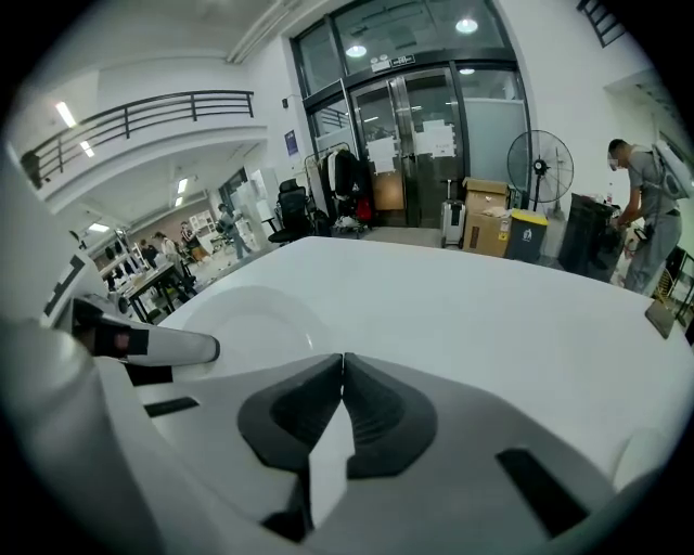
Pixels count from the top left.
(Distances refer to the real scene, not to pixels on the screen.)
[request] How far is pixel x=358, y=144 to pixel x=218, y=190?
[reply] I'd say 513 centimetres.
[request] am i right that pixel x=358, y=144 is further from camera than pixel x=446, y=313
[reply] yes
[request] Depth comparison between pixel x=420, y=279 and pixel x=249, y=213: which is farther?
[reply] My answer is pixel x=249, y=213.
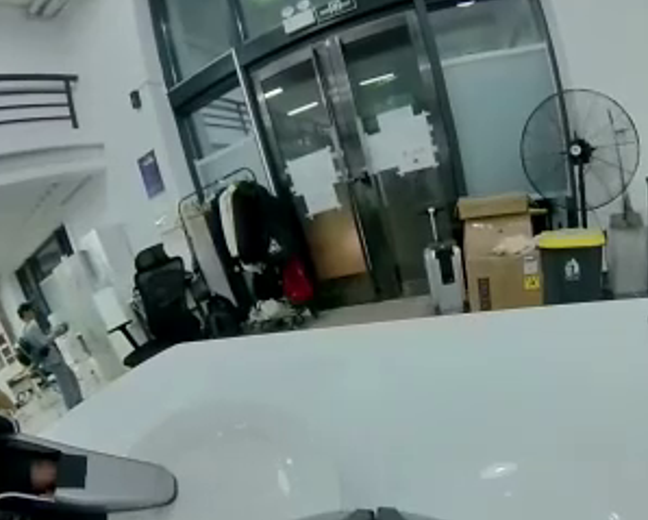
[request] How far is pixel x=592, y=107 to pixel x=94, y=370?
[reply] I'd say 619 centimetres.
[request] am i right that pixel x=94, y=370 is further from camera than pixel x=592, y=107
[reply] yes
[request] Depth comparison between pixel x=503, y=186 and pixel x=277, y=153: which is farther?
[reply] My answer is pixel x=277, y=153.
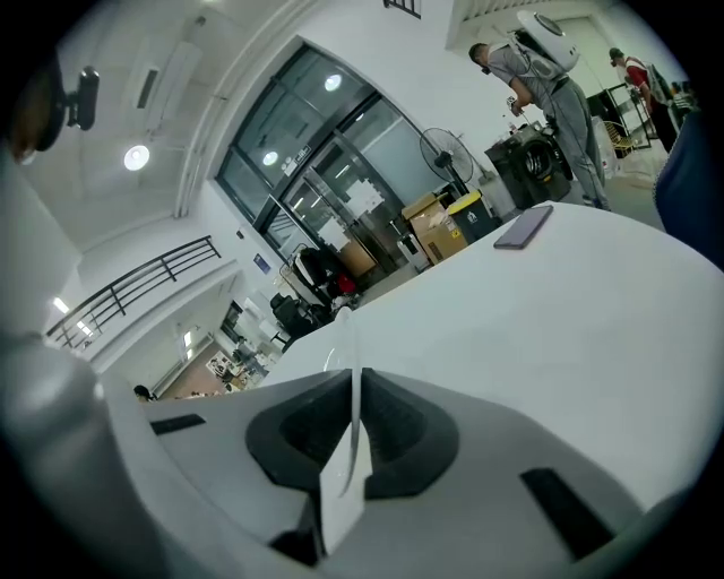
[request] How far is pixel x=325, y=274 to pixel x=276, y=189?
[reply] I'd say 193 centimetres.
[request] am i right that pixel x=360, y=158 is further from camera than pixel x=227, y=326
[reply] no
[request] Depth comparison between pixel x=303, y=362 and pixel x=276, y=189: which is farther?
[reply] My answer is pixel x=276, y=189.
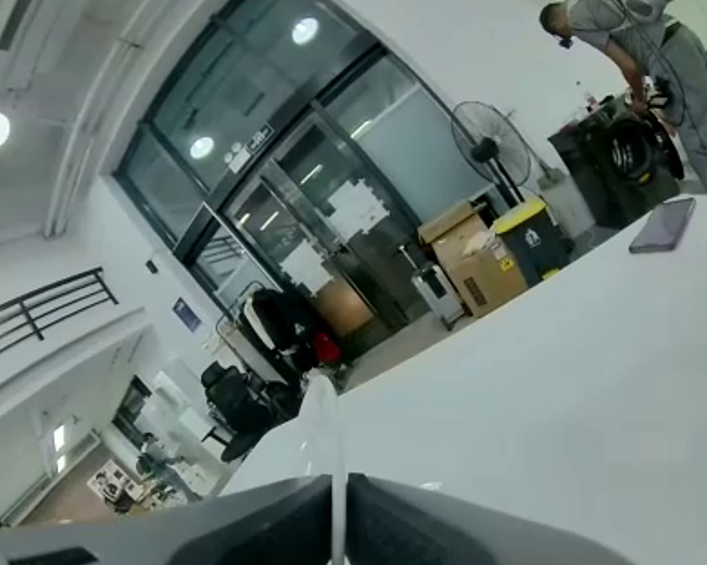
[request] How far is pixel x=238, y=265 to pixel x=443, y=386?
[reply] I'd say 341 centimetres.
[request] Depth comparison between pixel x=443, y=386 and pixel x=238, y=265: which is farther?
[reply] My answer is pixel x=238, y=265.
